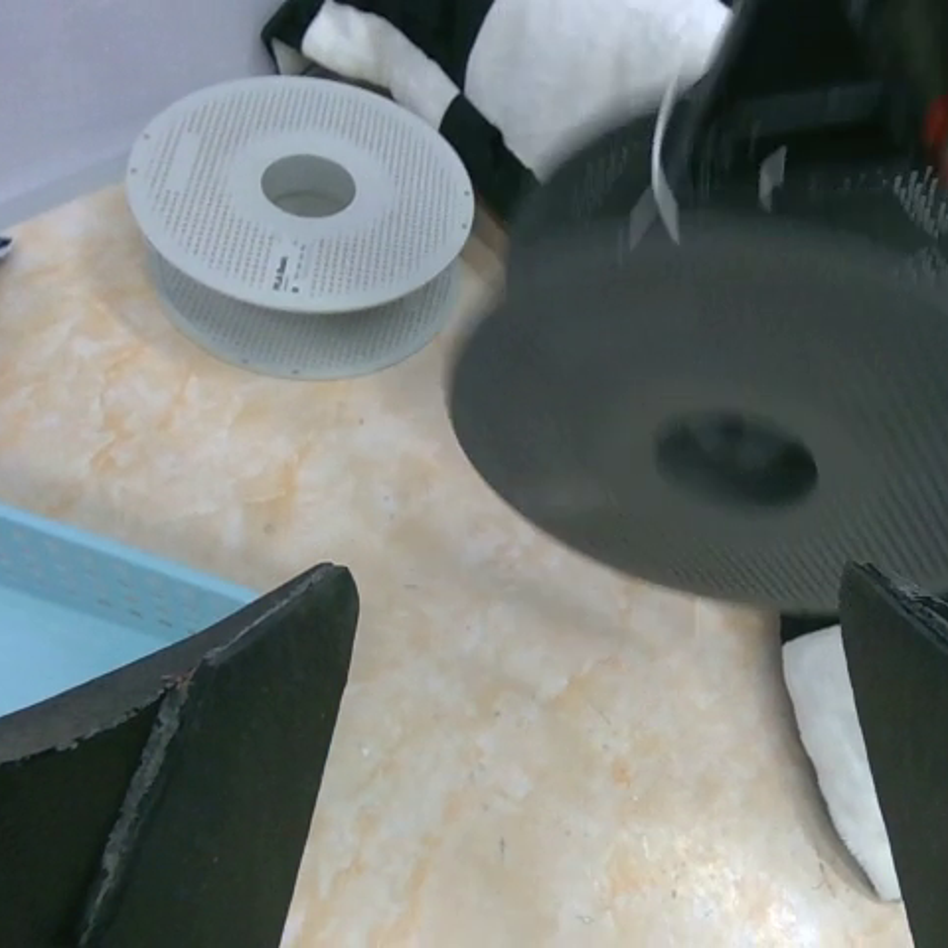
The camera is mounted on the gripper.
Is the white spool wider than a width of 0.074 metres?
yes
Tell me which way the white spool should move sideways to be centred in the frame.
right
